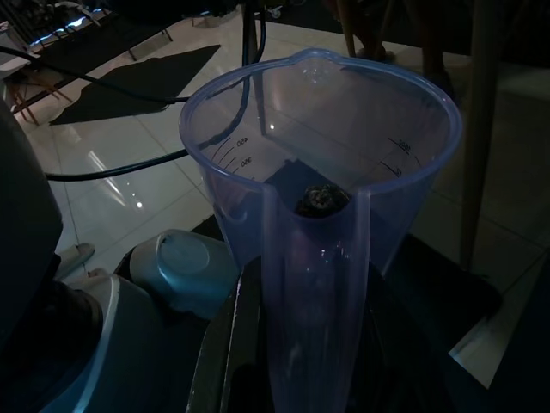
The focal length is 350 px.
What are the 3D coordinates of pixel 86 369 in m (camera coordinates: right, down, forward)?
(-0.116, 0.103, 0.211)

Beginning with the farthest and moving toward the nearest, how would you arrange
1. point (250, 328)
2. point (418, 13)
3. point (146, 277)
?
point (418, 13), point (146, 277), point (250, 328)

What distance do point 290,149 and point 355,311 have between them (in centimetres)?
10.5

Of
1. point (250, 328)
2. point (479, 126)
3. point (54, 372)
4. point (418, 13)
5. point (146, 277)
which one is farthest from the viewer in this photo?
point (418, 13)

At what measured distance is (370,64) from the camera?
134 millimetres

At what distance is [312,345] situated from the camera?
8.3 cm

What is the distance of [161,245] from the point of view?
0.324m

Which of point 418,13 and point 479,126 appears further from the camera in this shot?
point 418,13

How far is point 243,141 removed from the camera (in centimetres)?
15.7

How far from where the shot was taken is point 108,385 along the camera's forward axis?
213 millimetres

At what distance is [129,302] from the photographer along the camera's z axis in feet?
0.848

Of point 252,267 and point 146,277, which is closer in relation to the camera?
point 252,267

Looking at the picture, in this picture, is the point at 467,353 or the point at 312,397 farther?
the point at 467,353

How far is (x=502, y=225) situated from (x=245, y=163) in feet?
2.983

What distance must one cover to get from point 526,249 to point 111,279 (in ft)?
2.948

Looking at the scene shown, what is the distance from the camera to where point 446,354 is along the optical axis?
0.694 metres

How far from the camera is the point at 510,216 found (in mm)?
869

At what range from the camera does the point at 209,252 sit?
13.62 inches

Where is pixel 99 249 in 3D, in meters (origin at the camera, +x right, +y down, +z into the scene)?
(-0.690, 0.191, 1.353)

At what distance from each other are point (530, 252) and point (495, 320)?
207 millimetres

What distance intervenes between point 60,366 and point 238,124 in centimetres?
17.7

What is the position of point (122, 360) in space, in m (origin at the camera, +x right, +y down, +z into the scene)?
(-0.102, 0.106, 0.229)

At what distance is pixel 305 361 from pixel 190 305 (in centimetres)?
25.8
